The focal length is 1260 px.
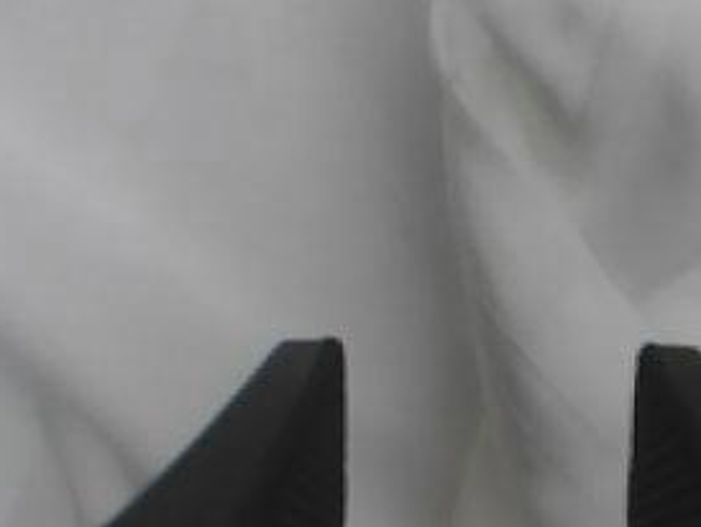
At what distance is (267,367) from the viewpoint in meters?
0.114

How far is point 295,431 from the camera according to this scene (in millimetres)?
101

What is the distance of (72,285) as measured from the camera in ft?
0.652

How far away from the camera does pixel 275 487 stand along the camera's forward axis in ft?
0.309

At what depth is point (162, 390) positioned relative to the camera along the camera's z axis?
20.4 cm
